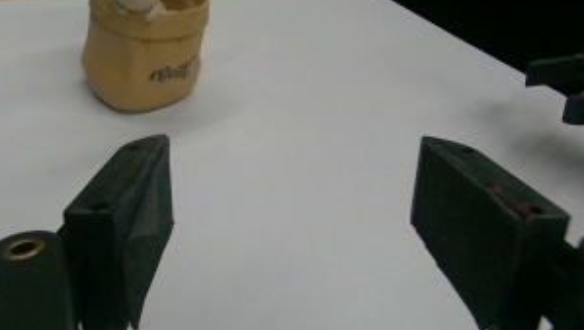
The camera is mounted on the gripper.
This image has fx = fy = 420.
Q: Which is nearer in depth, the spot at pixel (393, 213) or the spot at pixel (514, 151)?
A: the spot at pixel (393, 213)
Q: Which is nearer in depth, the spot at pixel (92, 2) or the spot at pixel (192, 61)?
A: the spot at pixel (92, 2)
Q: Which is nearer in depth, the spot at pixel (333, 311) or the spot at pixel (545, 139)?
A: the spot at pixel (333, 311)
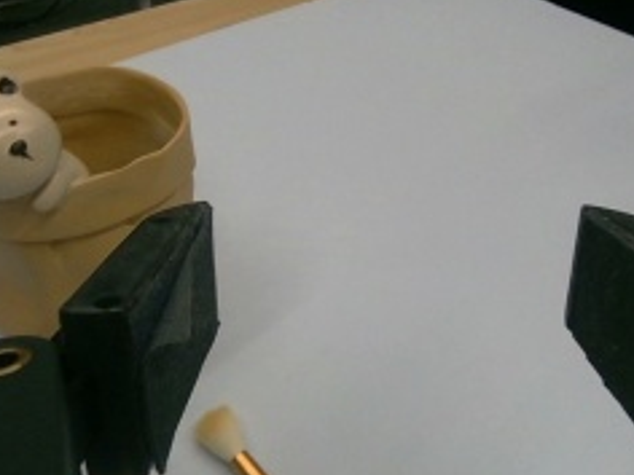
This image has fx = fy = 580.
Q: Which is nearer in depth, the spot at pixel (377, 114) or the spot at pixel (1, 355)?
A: the spot at pixel (1, 355)
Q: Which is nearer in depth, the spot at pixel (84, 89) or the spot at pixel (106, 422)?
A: the spot at pixel (106, 422)
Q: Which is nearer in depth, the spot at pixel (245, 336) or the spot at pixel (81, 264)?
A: the spot at pixel (81, 264)
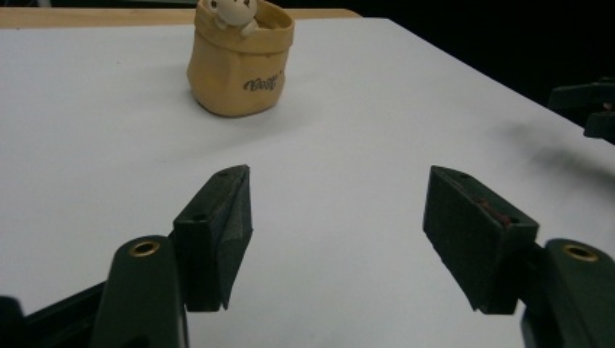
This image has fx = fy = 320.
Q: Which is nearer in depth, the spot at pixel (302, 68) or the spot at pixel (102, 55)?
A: the spot at pixel (102, 55)
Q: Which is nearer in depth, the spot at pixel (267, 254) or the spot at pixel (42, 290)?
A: the spot at pixel (42, 290)
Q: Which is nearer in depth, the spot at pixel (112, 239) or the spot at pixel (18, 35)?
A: the spot at pixel (112, 239)
